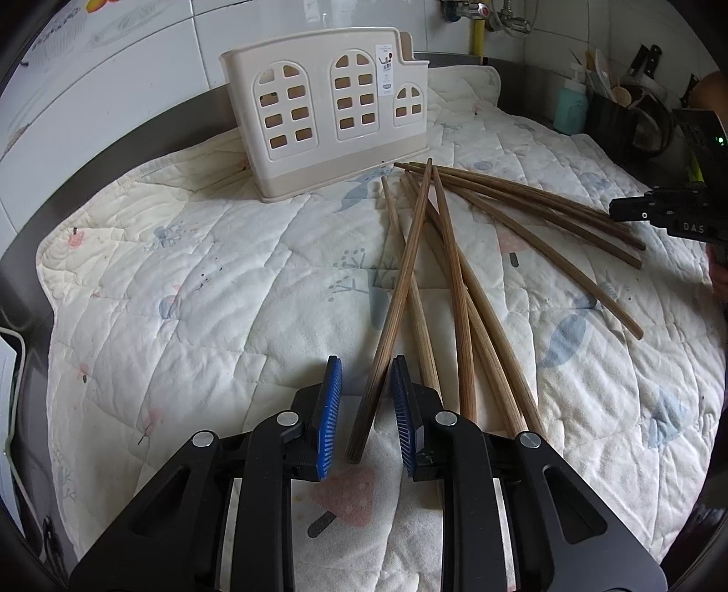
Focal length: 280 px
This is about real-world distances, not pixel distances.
Euclidean pixel [382, 192]–pixel [286, 166]: 86 mm
camera depth of pixel [192, 113]: 211 mm
farther one between pixel [237, 429] and pixel [286, 166]: pixel [286, 166]
